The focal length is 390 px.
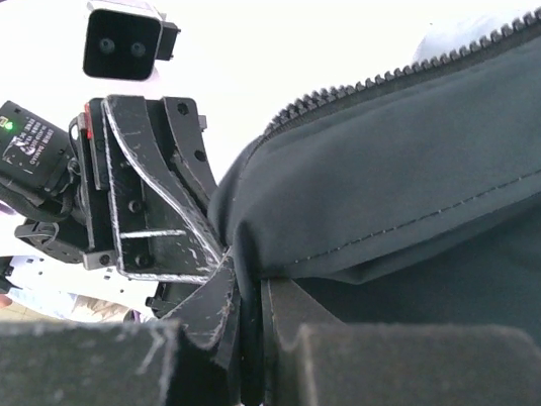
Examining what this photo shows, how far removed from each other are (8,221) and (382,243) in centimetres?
40.1

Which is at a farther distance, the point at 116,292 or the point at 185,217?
the point at 116,292

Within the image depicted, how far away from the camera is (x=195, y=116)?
0.24 m

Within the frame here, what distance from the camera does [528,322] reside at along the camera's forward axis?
167mm

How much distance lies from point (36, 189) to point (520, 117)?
0.27 metres

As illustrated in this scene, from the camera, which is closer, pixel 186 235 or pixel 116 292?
pixel 186 235

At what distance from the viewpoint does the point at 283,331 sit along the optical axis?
0.07 metres

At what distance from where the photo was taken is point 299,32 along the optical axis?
0.67 metres

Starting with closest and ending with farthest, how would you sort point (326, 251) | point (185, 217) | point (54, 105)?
point (326, 251), point (185, 217), point (54, 105)

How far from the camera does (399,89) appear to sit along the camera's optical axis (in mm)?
132

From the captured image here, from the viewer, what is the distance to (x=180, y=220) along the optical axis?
194 mm

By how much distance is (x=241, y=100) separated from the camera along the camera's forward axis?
710 millimetres

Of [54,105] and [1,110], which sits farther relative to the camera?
[54,105]

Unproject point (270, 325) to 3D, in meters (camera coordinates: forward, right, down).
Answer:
(0.077, 0.000, 0.024)

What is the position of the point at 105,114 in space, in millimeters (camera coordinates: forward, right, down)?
(213, -91, -49)

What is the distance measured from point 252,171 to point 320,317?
60mm

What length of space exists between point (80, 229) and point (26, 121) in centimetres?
9.8

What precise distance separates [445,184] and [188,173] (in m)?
0.13

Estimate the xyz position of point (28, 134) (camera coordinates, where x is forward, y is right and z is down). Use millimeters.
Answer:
(255, -161, -45)

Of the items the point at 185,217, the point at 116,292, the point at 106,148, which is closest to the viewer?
the point at 185,217

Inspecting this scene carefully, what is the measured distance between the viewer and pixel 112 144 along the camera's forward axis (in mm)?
213

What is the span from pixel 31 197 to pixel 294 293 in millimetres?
242

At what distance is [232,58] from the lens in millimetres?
668
